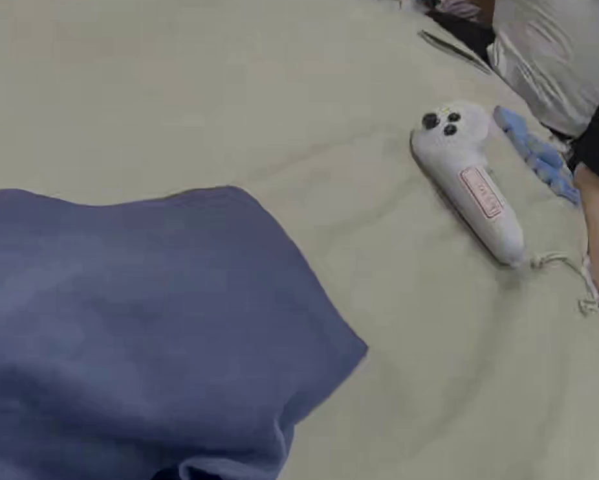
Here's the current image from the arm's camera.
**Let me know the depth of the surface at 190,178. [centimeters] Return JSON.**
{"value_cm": 19}

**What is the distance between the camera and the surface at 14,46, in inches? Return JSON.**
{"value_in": 10}

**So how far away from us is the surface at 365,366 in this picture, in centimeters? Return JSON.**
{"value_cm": 16}

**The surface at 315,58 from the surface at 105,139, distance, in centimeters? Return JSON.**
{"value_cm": 24}

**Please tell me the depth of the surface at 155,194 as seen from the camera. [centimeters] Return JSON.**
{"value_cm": 18}

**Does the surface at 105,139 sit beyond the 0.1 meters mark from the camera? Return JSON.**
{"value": true}

